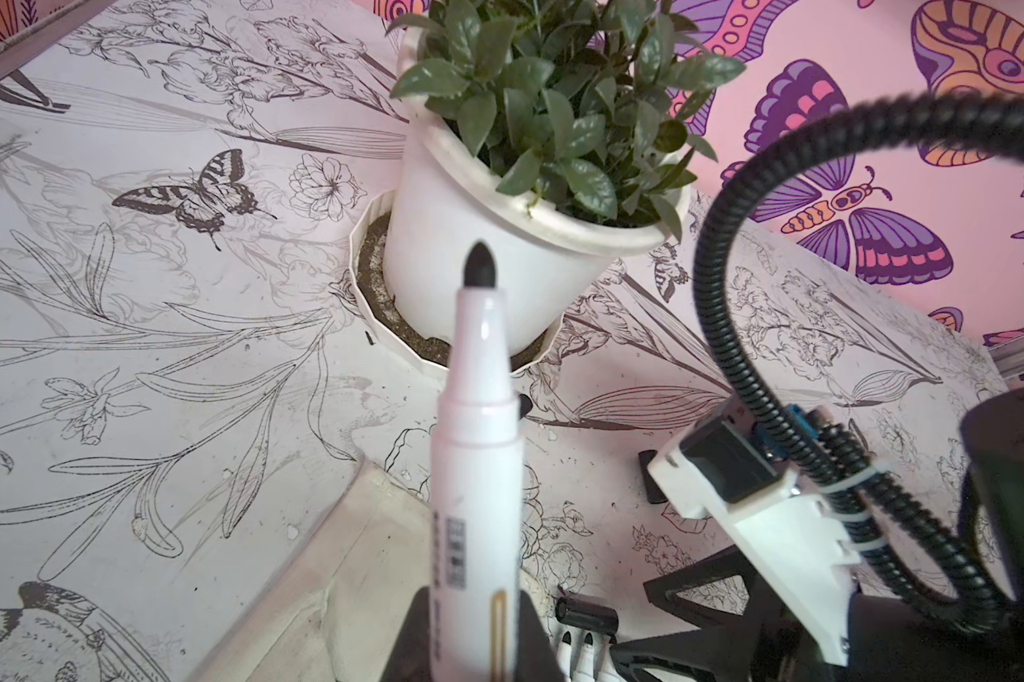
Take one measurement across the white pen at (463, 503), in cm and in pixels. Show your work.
Actual size ≈ 1.2 cm
Opposite edges: (430, 503), (521, 503)
Apparent size = 521 - 430 = 91 px
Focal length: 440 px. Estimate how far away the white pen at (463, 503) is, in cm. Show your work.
Distance from the camera = focal length * actual size / apparent size = 440 * 1.2 / 91 = 5.8 cm
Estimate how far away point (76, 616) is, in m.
0.19
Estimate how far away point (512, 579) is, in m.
0.06
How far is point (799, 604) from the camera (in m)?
0.17
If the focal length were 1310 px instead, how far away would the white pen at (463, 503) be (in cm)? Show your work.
Distance from the camera = focal length * actual size / apparent size = 1310 * 1.2 / 91 = 17.3 cm
